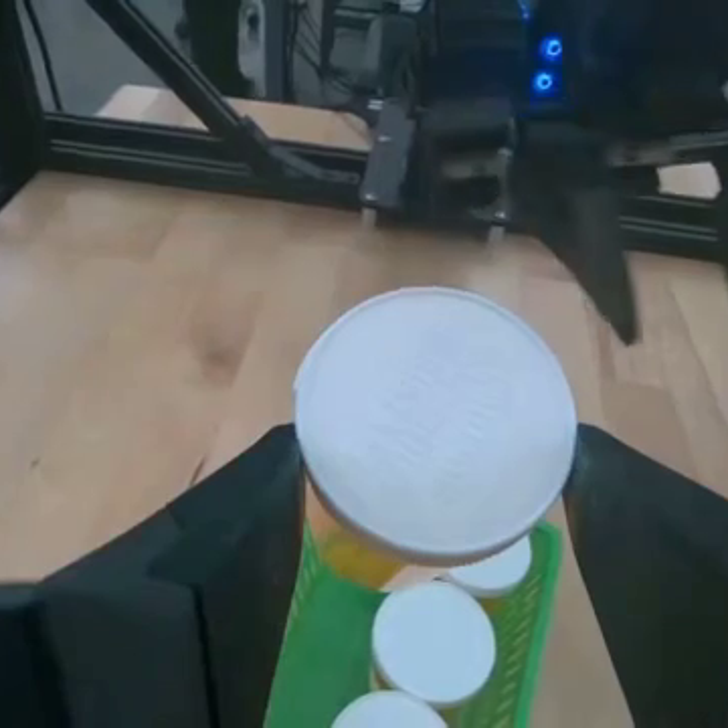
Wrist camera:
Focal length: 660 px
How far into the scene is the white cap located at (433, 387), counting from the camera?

0.11 m from the camera.

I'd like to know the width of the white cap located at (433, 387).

I'd say 0.04 m.

